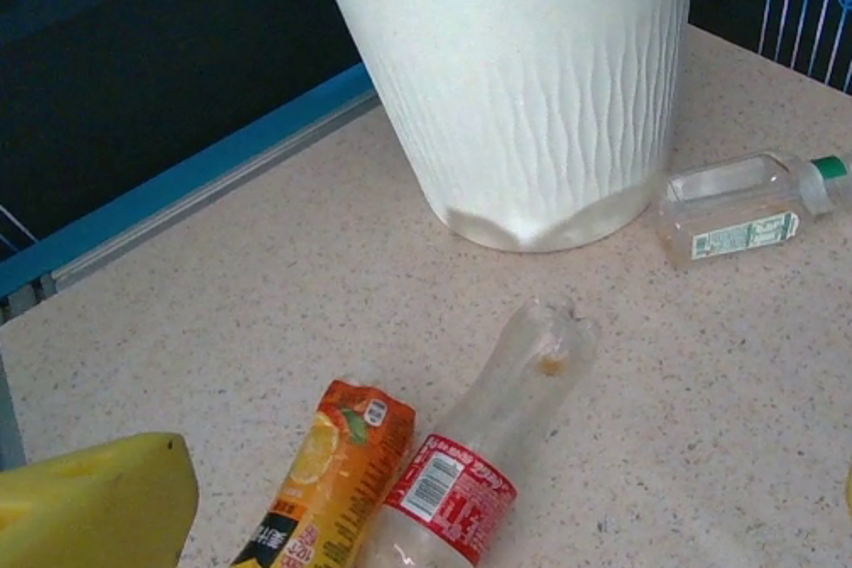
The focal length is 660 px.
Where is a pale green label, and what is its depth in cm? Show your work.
Pixel: (775, 229)
Endpoints: (692, 250), (797, 223)
Size in pixels = √((797 − 692)² + (250 − 223)²) = 108 px
Physical size ≈ 7.7 cm
Depth = focal length × physical size / size in pixels = 660 × 7.7 / 108 = 47.1 cm
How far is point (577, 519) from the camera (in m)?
0.386
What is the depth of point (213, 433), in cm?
46.1
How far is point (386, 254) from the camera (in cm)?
54.9
